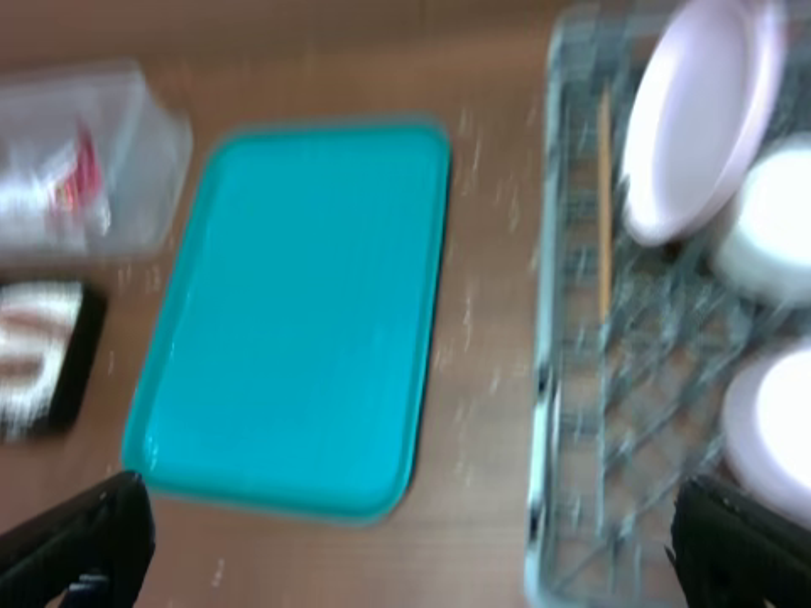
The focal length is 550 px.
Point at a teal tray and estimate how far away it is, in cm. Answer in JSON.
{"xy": [274, 423], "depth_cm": 53.0}
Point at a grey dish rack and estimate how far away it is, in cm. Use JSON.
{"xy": [636, 372], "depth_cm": 45.8}
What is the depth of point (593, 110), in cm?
55.8
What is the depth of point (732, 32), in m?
0.39
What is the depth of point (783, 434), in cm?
34.1
